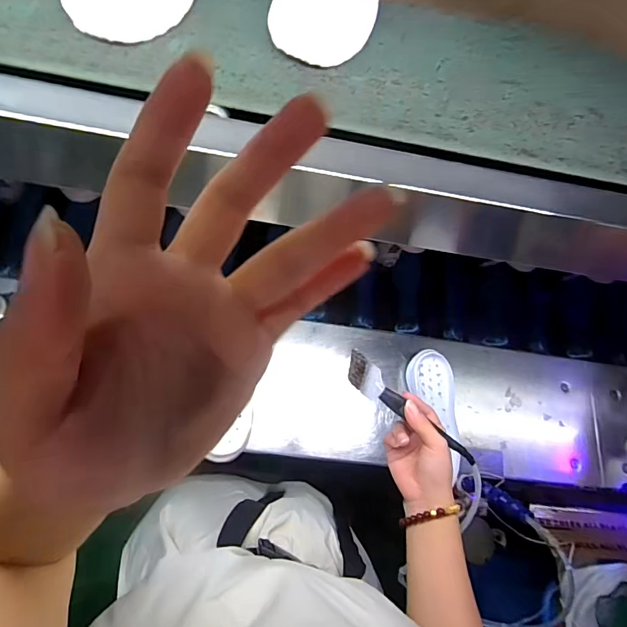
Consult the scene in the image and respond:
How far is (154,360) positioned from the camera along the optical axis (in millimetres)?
130

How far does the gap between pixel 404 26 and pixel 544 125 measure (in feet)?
0.584

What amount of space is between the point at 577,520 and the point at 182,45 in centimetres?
102.0

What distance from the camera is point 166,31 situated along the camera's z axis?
1.305 feet

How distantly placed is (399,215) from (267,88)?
1.646ft

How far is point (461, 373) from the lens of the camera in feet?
2.504

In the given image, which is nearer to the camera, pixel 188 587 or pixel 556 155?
pixel 188 587

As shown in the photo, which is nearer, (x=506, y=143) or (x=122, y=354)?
(x=122, y=354)

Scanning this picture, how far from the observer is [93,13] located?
14.54 inches

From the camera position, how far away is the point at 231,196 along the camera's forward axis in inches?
5.34

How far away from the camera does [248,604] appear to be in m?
0.257

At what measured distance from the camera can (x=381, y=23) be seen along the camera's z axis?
1.488 feet

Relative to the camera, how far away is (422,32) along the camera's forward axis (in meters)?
0.464

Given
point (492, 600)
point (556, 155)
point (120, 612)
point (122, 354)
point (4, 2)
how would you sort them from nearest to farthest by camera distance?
point (122, 354) < point (120, 612) < point (4, 2) < point (556, 155) < point (492, 600)

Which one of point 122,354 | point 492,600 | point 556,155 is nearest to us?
point 122,354

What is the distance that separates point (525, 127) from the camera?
1.487 feet

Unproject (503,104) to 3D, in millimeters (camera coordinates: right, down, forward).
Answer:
(194, -214, 456)

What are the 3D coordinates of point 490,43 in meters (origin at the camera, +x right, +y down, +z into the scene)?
(0.188, -0.289, 0.476)

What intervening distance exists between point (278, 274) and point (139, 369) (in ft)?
0.172

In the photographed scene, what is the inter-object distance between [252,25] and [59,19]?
0.171 m

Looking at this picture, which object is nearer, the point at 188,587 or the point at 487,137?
the point at 188,587

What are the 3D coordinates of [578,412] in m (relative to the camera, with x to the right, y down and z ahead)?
(0.489, 0.184, 0.817)

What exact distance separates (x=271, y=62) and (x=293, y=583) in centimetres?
43.7
